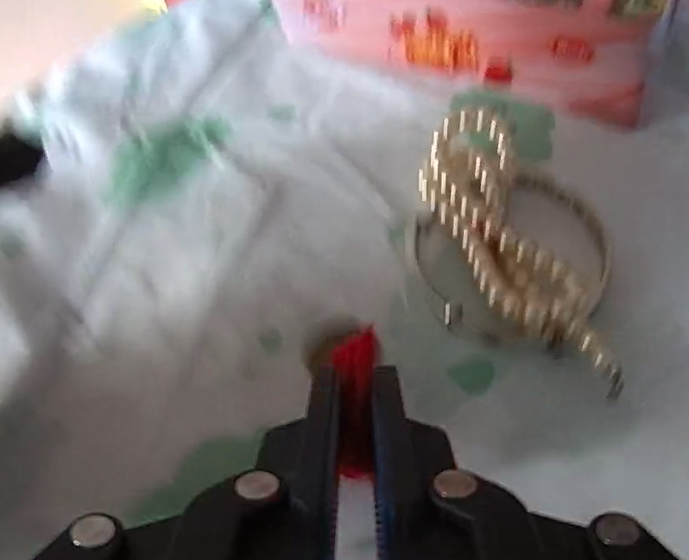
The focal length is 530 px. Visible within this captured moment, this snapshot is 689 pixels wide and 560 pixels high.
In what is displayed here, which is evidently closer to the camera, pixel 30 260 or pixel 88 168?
pixel 30 260

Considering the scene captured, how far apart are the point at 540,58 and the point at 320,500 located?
7.09 inches

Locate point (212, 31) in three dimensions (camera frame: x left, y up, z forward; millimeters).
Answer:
(78, 145, 279)

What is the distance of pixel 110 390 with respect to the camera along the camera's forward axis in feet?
0.520

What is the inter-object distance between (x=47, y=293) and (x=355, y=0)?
0.183 m

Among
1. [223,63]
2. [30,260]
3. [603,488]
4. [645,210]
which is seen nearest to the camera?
[603,488]

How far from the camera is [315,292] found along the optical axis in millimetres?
166

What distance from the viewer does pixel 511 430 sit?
0.127 meters

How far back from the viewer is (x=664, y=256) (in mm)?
144

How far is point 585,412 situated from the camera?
125 millimetres

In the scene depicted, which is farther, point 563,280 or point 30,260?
point 30,260

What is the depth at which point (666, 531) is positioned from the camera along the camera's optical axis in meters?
0.100

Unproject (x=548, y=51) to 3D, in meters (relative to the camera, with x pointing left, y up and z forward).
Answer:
(-0.079, 0.087, 0.178)

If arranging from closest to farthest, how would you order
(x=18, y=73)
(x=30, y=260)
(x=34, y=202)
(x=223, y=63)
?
(x=30, y=260) < (x=34, y=202) < (x=223, y=63) < (x=18, y=73)

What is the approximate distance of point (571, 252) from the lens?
0.153 m

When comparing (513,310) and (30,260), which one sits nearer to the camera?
(513,310)

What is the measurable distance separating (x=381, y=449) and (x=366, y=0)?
19.7 centimetres

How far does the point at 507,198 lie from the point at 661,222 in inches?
2.13

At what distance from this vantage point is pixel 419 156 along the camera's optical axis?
0.628 ft

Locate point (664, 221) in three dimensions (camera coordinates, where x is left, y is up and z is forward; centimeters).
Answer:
(-10.6, 1.8, 15.1)

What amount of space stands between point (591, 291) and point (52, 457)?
17.5 centimetres

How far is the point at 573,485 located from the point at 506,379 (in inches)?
1.36

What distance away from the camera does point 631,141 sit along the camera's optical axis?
17.5cm
